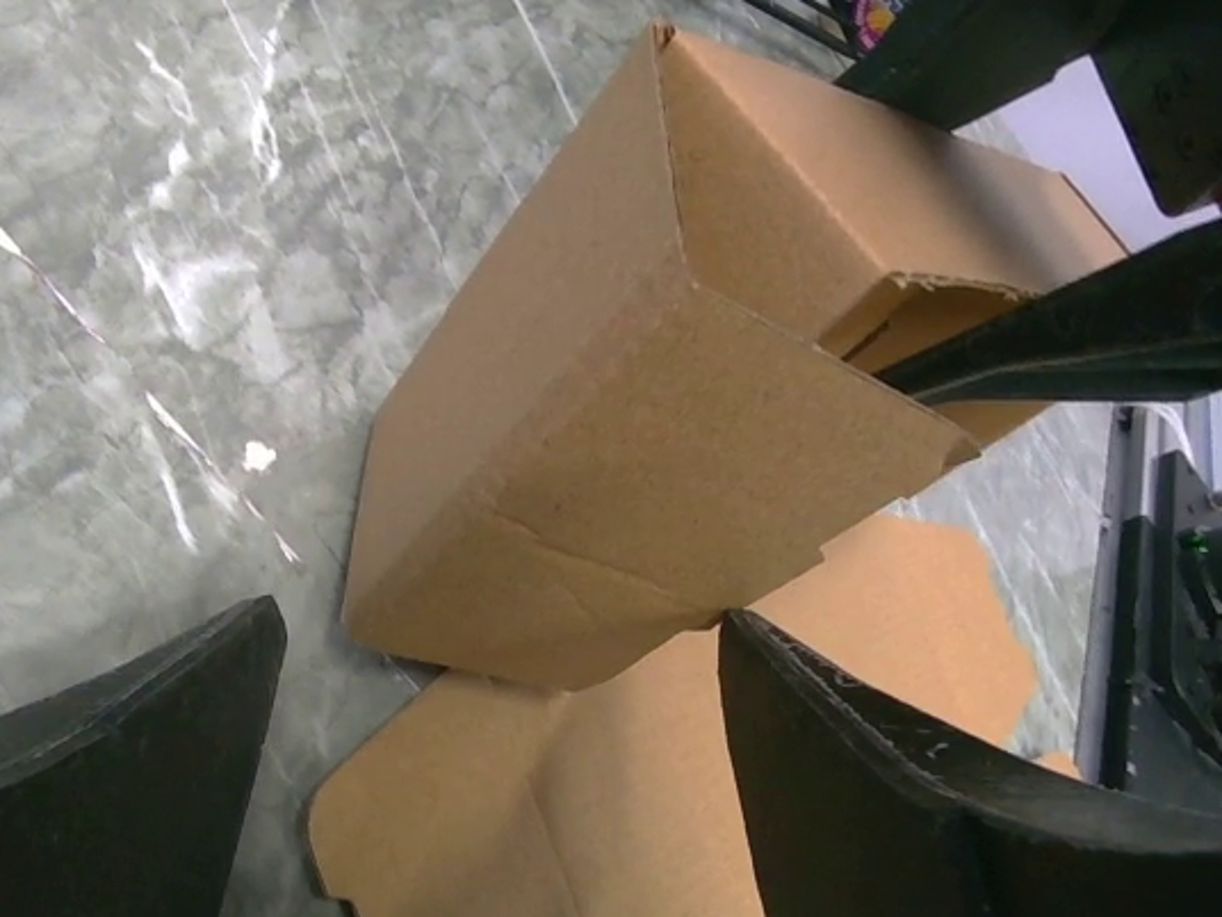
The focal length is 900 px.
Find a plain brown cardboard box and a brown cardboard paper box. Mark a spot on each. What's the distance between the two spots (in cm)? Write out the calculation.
Plain brown cardboard box: at (536, 856), depth ~ 17.0 cm
Brown cardboard paper box: at (632, 434), depth ~ 10.9 cm
Offset across the image ~ 7.5 cm
Depth offset = 17.0 - 10.9 = 6.1 cm
Total distance = sqrt(offset across the image**2 + depth offset**2) = sqrt(7.5**2 + 6.1**2) = 9.7 cm
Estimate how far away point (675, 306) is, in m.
0.09
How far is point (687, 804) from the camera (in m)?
0.20
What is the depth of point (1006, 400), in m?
0.17
